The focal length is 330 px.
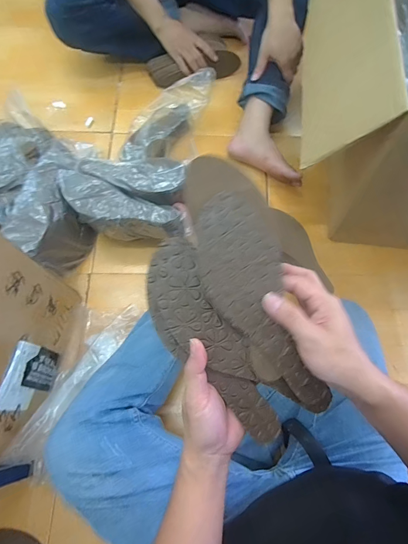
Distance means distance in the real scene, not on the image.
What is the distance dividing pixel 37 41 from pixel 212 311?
1.144 m

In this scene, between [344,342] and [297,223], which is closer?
[344,342]

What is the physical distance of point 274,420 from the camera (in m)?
0.330

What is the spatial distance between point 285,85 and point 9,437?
914mm

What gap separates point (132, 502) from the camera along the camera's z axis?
16.89 inches

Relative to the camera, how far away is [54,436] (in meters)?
0.461

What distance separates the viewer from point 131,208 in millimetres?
664

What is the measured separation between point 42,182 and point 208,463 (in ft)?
2.022

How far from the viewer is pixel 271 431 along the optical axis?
0.327 meters

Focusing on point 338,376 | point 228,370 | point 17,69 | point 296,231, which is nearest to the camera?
point 338,376

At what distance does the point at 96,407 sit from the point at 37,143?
0.610 meters

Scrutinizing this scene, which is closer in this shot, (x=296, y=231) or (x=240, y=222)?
(x=240, y=222)

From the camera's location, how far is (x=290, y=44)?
0.759 meters

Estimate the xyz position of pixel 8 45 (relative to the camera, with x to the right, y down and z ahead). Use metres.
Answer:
(-0.558, -0.651, 1.041)

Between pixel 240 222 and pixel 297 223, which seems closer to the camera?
pixel 240 222

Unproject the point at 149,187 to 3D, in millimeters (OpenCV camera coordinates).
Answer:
(-105, -167, 681)

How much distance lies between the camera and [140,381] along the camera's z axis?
53.6cm

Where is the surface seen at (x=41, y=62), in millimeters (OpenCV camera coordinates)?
(-464, -605, 1034)

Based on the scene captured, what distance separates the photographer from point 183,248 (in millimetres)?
331

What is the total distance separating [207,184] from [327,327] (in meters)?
0.179

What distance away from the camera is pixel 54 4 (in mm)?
816

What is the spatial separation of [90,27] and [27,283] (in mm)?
686

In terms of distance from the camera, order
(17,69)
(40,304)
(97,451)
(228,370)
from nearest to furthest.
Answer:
(228,370), (97,451), (40,304), (17,69)
